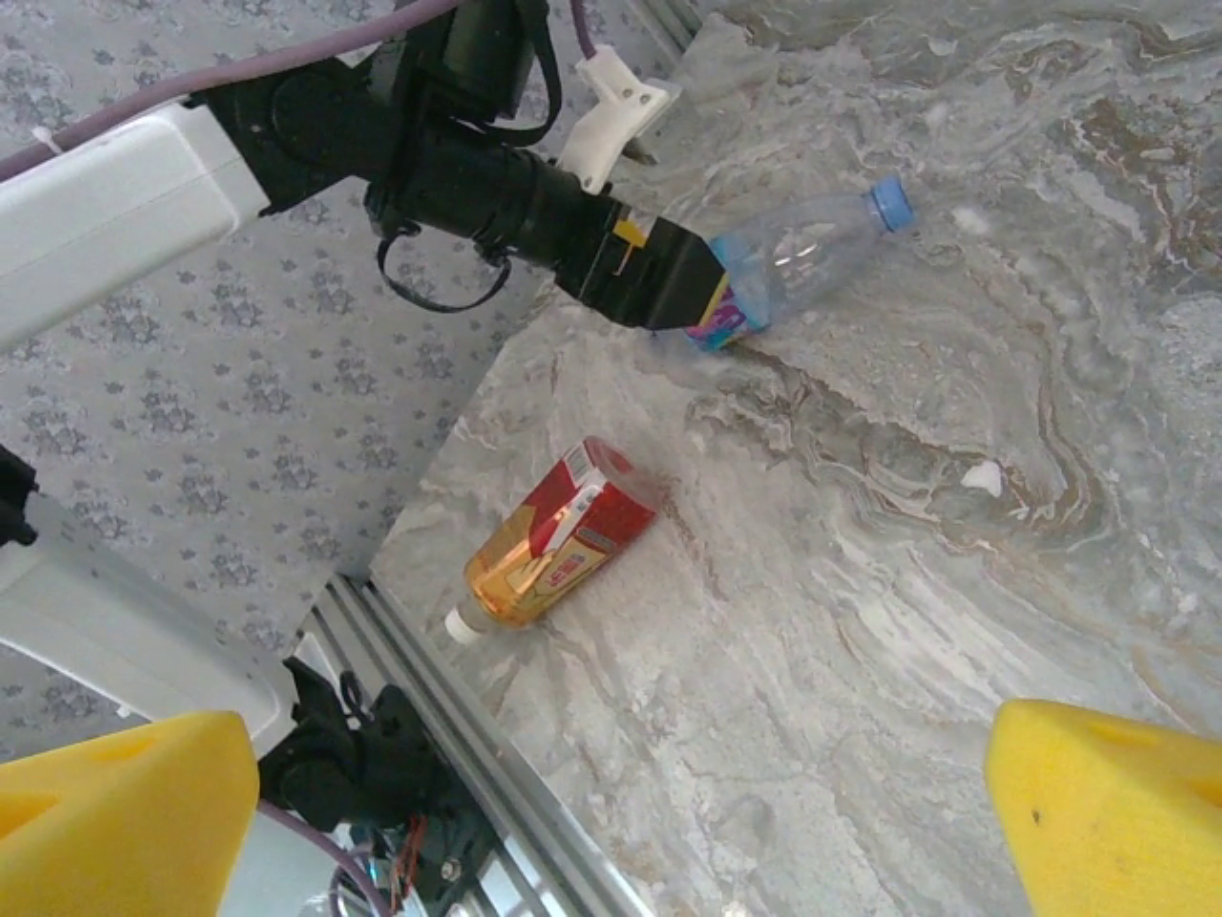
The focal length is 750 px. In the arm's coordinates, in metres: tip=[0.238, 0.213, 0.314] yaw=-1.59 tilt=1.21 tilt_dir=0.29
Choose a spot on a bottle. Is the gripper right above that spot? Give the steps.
Bottle: at (592, 505)
Where the gripper would land: below the image
Gap right in the image ~ -0.207 m
Gap up in the image ~ 0.248 m
Image right, in the arm's axes = (cos(yaw), sin(yaw)) = (cos(-1.59), sin(-1.59)) = (-0.019, -1.000)
Image up, in the arm's axes = (-sin(yaw), cos(yaw)) = (1.000, -0.019)
Move = gap right * image right + gap up * image up = -0.207 * (-0.019, -1.000) + 0.248 * (1.000, -0.019) = (0.252, 0.202) m
Goal = tip + move = (0.238, 0.213) + (0.252, 0.202) = (0.490, 0.415) m
Distance to move = sqrt(0.252**2 + 0.202**2) = 0.323 m
Lined up (within 0.02 m)? 0.323 >= 0.02, so no
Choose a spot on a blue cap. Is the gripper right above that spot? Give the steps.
Blue cap: at (888, 195)
Where the gripper would land: below the image
Gap right in the image ~ 0.027 m
Gap up in the image ~ 0.376 m
Image right, in the arm's axes = (cos(yaw), sin(yaw)) = (cos(-1.59), sin(-1.59)) = (-0.019, -1.000)
Image up, in the arm's axes = (-sin(yaw), cos(yaw)) = (1.000, -0.019)
Move = gap right * image right + gap up * image up = 0.027 * (-0.019, -1.000) + 0.376 * (1.000, -0.019) = (0.375, -0.034) m
Goal = tip + move = (0.238, 0.213) + (0.375, -0.034) = (0.613, 0.179) m
Distance to move = sqrt(0.375**2 + (-0.034)**2) = 0.377 m
Lined up (within 0.02 m)? 0.377 >= 0.02, so no
